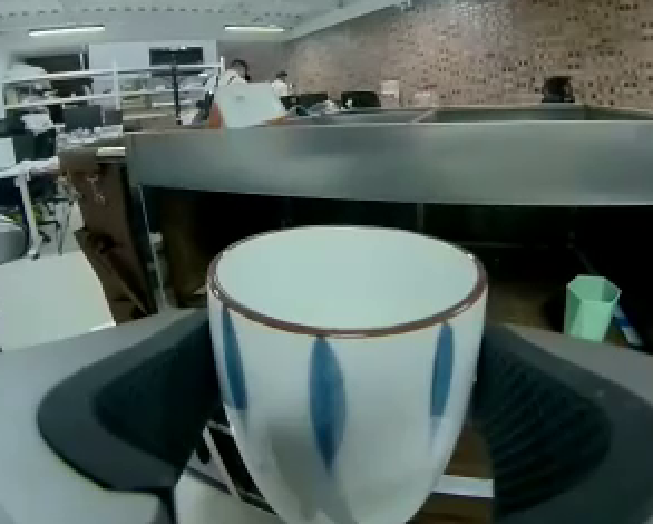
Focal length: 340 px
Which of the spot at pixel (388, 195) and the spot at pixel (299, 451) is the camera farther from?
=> the spot at pixel (388, 195)
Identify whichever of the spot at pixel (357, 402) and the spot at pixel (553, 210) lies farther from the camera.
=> the spot at pixel (553, 210)
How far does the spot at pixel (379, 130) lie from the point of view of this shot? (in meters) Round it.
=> around 0.30 m
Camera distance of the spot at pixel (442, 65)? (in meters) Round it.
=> around 3.40 m
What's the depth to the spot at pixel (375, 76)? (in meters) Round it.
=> around 4.19 m
